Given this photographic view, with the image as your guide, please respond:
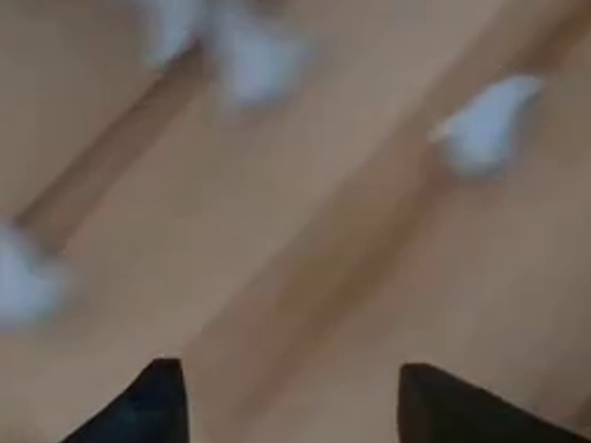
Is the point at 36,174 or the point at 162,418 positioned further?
the point at 36,174

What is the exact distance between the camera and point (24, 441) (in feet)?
0.66

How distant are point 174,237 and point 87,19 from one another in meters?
0.06

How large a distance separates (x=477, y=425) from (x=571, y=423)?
14.8 cm

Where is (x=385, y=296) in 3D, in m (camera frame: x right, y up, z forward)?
(0.024, -0.021, 0.209)

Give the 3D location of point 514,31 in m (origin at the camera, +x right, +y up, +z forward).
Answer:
(0.058, 0.050, 0.210)

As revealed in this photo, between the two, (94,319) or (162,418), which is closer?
(162,418)

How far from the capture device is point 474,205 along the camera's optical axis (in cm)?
21.1

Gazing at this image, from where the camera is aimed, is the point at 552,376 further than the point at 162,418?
Yes

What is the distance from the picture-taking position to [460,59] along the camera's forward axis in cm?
20.9

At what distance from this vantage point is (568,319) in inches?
8.44

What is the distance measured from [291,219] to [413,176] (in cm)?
3.5

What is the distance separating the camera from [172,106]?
0.664 feet

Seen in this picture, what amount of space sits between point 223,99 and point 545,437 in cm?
14.2

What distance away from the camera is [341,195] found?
0.680 feet

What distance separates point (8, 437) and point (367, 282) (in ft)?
0.35

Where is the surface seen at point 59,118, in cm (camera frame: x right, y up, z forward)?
(-6.3, 2.7, 20.0)

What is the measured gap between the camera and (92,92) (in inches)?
7.88

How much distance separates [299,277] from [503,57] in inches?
3.16

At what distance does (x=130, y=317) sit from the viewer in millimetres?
203

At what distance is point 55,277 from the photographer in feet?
0.65
